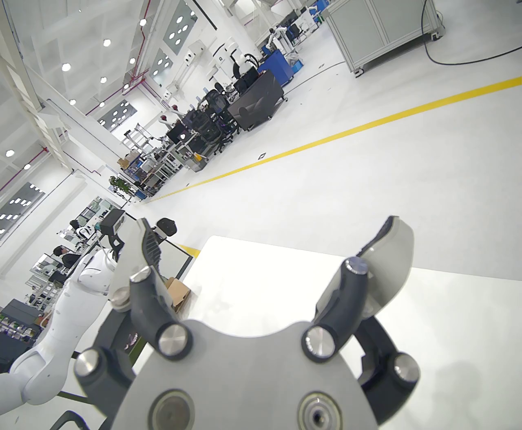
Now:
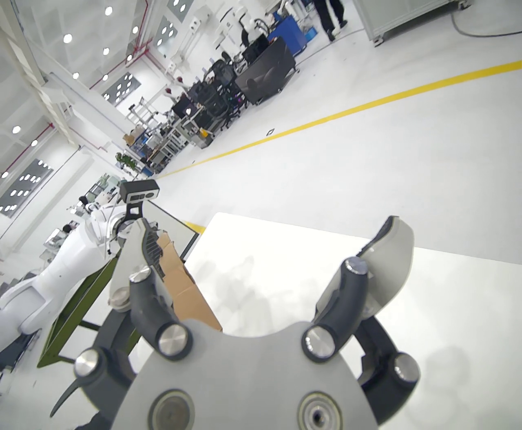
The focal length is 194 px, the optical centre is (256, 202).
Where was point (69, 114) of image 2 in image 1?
[64, 139]
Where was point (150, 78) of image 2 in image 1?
[146, 105]
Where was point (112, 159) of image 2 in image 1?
[105, 182]
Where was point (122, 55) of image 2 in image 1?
[119, 84]
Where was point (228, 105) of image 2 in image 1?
[221, 131]
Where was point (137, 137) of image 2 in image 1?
[132, 161]
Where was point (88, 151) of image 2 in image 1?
[81, 175]
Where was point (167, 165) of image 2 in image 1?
[161, 188]
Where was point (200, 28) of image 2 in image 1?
[194, 60]
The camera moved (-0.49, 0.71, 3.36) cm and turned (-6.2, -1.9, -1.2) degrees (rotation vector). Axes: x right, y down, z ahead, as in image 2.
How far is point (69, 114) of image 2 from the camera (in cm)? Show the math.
Same point in image 1: (64, 139)
Lens distortion: too large to triangulate
Depth by eye ≈ 459.8 cm
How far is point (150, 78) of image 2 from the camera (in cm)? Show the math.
Same point in image 1: (146, 105)
Lens distortion: small
With the camera's turn undone = (146, 105) rotated by (6.2, 1.9, 1.2) degrees = (150, 77)
Shift in y = 77 − 78 = -1 px, too small to triangulate
Depth by eye ≈ 616.0 cm
